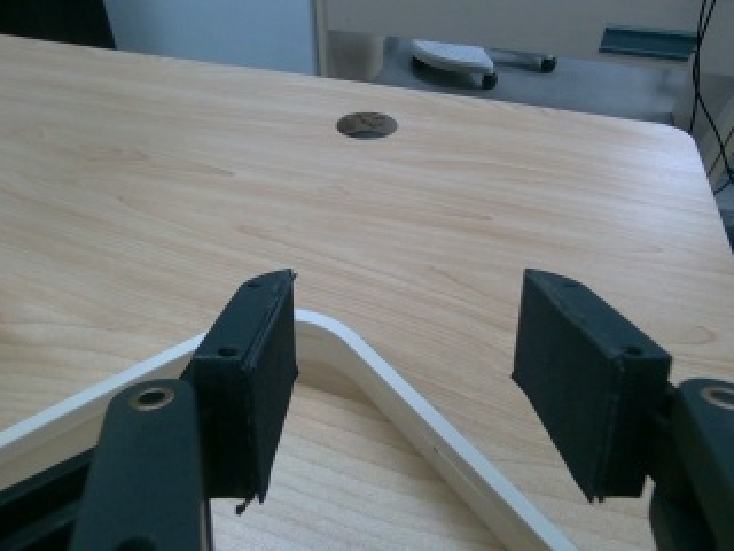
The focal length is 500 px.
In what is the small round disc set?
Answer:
In the tabletop
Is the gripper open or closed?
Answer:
The gripper is open.
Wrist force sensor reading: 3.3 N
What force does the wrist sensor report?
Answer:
The wrist sensor reports a force of 3.3 N.
Depth estimate for the spot at pixel <391, 384>, please. (Unit: centimetres)
Answer:
18.6 cm.
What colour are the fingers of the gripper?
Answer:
Black
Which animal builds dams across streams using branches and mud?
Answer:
The beaver builds dams across streams using branches and mud.
